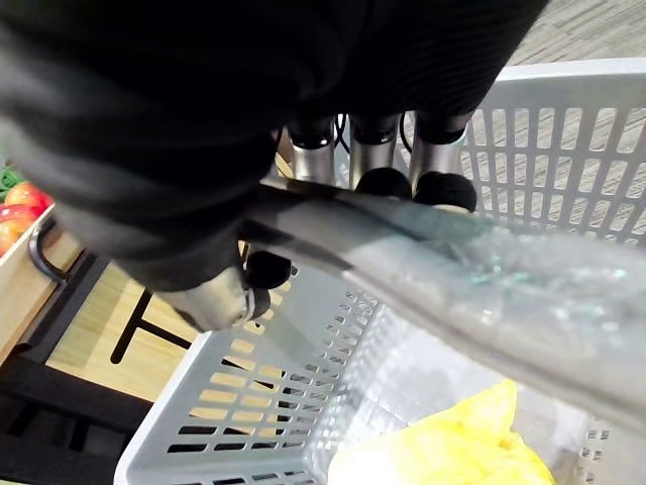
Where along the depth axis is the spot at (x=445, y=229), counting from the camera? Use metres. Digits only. 0.07
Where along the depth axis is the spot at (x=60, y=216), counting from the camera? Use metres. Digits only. 0.06
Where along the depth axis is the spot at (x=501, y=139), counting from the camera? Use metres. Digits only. 0.21
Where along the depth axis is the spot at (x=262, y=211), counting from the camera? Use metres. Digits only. 0.09
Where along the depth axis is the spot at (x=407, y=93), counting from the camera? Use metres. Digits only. 0.08
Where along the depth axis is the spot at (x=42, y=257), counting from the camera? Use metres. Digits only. 0.41
